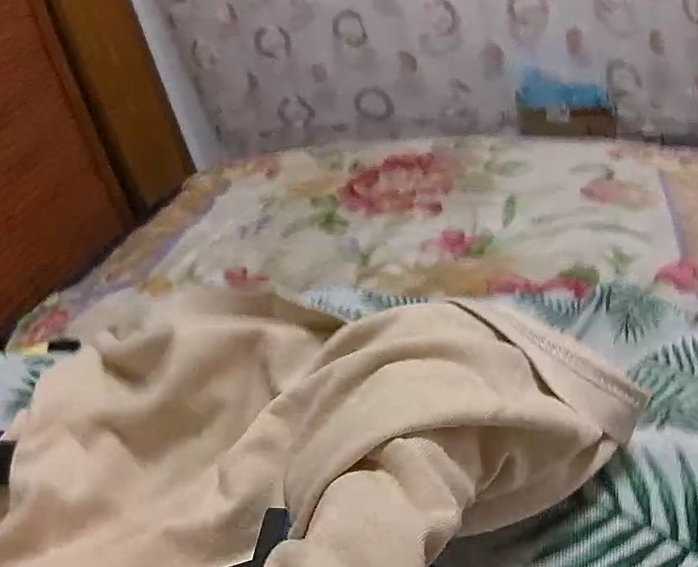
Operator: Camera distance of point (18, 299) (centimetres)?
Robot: I'd estimate 99.7 cm.
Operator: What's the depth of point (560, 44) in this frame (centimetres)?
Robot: Looks like 156.2 cm.
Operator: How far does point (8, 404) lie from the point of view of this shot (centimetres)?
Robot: The camera is 27.9 cm from point (8, 404).
